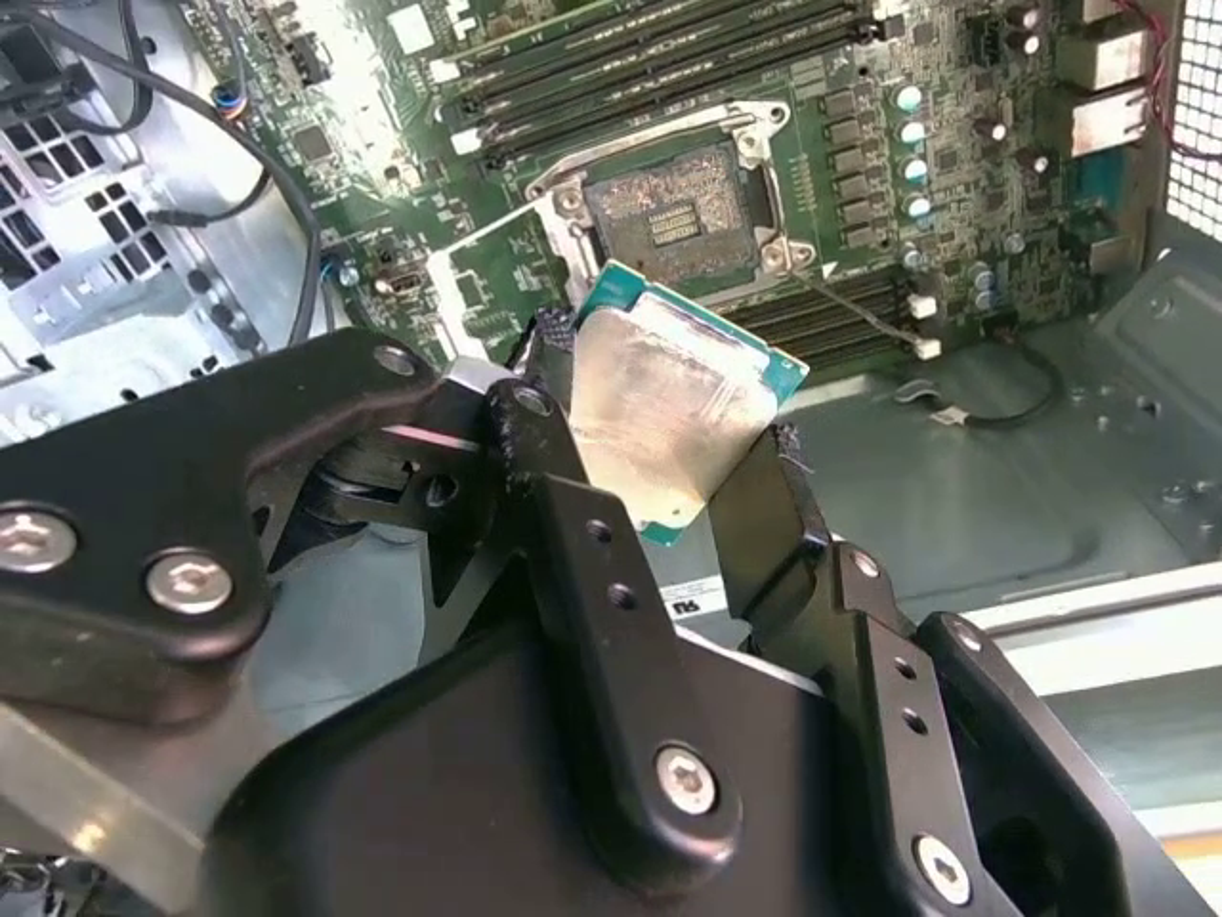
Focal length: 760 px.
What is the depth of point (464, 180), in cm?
29.2
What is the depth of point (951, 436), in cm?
29.5
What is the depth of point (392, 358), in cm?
10.4
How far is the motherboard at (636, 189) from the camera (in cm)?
28.8
